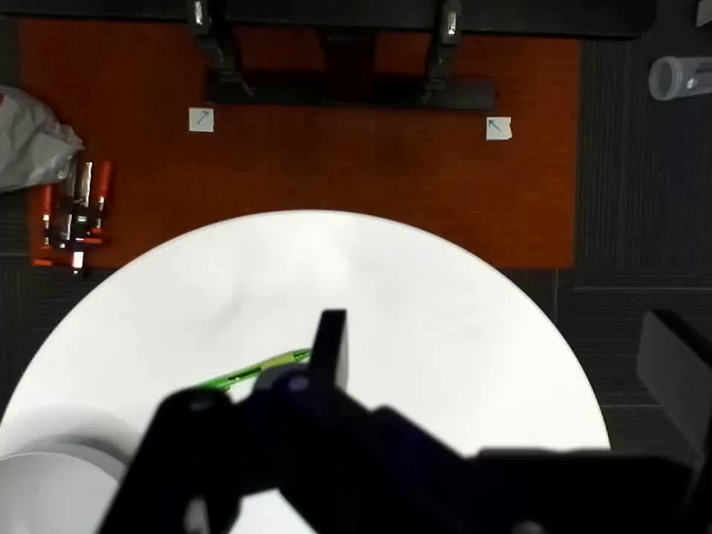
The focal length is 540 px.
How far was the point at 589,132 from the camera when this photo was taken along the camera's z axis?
1232 millimetres

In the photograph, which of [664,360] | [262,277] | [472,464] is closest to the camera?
[472,464]

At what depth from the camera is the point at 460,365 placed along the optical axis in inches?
20.53

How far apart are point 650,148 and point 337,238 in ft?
3.448

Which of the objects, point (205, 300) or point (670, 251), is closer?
point (205, 300)

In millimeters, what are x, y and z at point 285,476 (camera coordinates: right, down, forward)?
(-15, 45, 117)

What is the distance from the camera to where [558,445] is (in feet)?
1.736

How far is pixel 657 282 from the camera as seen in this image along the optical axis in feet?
4.178

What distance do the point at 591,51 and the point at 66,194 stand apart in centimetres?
119.9

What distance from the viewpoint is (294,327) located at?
51.3 centimetres

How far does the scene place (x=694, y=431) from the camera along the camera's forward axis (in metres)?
0.126

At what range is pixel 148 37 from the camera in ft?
3.864

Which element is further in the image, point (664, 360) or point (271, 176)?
point (271, 176)

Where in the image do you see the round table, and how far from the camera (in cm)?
(431, 311), 51.7 cm

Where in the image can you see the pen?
(279, 360)

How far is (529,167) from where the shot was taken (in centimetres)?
123.2

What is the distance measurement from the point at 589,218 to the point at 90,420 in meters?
1.109

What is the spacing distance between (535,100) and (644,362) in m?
1.188

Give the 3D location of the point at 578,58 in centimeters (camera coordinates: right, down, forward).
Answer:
(50.8, -47.6, 121.7)

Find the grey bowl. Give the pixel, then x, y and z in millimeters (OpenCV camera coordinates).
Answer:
(31, 497), at (-294, 210, 515)
